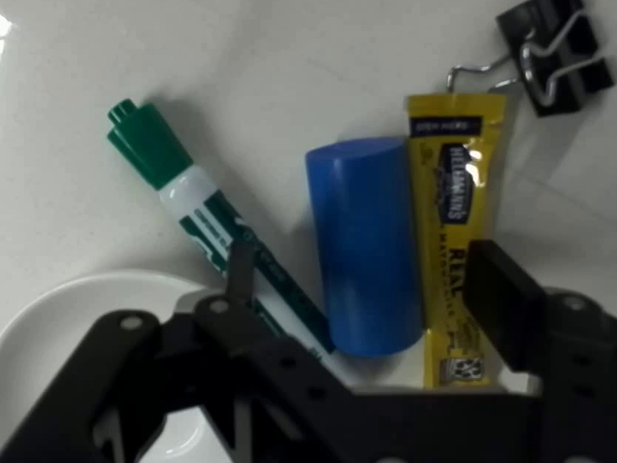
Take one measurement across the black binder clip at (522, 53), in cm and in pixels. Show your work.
Real span ~ 3.2 cm
Opposite edges: (502, 13), (553, 115)
Apparent span = sqrt((553 - 502)**2 + (115 - 13)**2) = 114 px
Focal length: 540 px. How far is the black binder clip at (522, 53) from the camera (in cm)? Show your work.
Distance from the camera = focal length * real span / apparent span = 540 * 3.2 / 114 = 15.2 cm
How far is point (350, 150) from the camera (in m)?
0.150
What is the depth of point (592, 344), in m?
0.099
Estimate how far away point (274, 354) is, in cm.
9.6
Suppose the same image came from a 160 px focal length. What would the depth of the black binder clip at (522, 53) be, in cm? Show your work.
Distance from the camera = focal length * real span / apparent span = 160 * 3.2 / 114 = 4.5 cm
